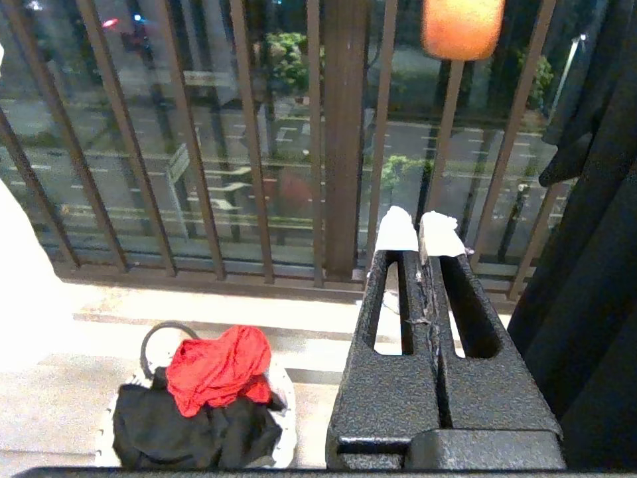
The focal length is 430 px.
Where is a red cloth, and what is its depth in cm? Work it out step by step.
Location: (216, 369)
Edge pixels: (168, 379), (269, 360)
Span in pixels = √((269 - 168)² + (379 - 360)²) = 103 px
True span ≈ 20.3 cm
Distance = focal length · true span / span in pixels = 430 · 20.3 / 103 = 84.7 cm
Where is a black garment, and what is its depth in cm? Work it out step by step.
Location: (213, 440)
Edge pixels: (113, 419), (273, 419)
Span in pixels = 273 - 113 = 160 px
True span ≈ 30.8 cm
Distance = focal length · true span / span in pixels = 430 · 30.8 / 160 = 82.8 cm
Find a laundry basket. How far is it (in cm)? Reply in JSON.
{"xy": [279, 379], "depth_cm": 92.6}
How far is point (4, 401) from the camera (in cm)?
118.6
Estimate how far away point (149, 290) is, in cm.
117.6
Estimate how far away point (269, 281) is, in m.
1.15
